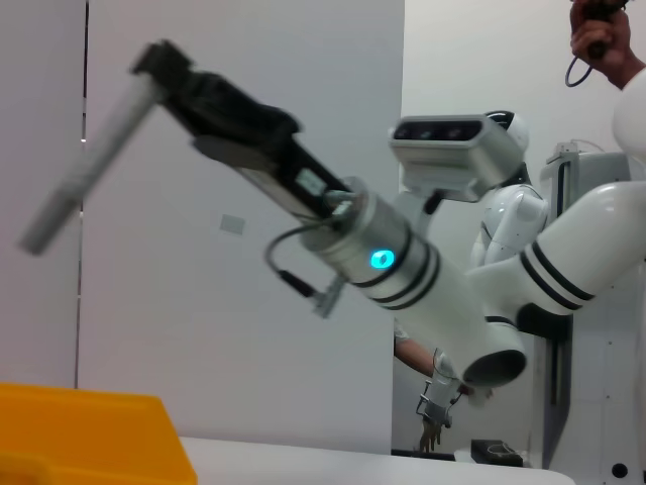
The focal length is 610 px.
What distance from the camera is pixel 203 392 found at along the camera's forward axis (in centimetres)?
77.5

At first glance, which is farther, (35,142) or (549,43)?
(549,43)

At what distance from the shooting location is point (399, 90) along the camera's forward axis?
0.741 metres

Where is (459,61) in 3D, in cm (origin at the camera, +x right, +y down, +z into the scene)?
(57.1, -73.3, 246.5)

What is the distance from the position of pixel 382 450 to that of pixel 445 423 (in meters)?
1.263

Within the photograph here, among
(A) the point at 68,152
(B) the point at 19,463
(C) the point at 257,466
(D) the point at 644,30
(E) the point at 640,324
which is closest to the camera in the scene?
(B) the point at 19,463

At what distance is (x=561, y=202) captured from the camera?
1880mm

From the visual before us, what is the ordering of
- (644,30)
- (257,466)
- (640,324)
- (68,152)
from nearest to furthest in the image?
(257,466) < (68,152) < (640,324) < (644,30)

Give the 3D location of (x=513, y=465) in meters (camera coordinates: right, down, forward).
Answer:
(0.611, 0.684, 1.927)

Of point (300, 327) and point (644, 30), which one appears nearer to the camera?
point (300, 327)

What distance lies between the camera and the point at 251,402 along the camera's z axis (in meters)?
0.766

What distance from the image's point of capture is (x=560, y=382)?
1.862 metres

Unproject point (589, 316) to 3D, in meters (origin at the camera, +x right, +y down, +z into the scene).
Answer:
(0.803, 0.211, 1.822)

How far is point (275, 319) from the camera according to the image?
2.498ft

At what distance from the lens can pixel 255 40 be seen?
2.505 ft

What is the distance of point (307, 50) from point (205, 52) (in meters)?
0.129

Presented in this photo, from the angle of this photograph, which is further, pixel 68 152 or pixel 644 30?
pixel 644 30

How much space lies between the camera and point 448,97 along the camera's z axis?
2.462 m

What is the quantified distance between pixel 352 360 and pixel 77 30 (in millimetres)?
539

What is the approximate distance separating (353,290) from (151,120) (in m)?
0.335

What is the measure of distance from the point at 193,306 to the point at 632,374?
1.519 meters

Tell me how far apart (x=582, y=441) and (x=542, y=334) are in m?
0.325

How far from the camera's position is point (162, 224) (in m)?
0.785
